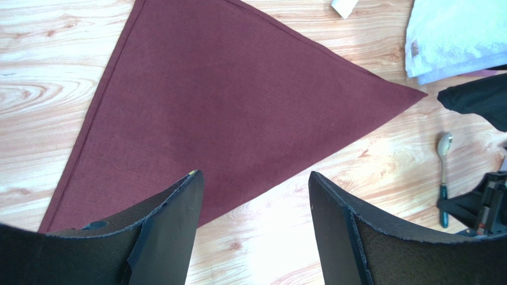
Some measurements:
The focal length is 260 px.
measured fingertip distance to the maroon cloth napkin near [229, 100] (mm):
238
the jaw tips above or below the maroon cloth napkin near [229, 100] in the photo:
below
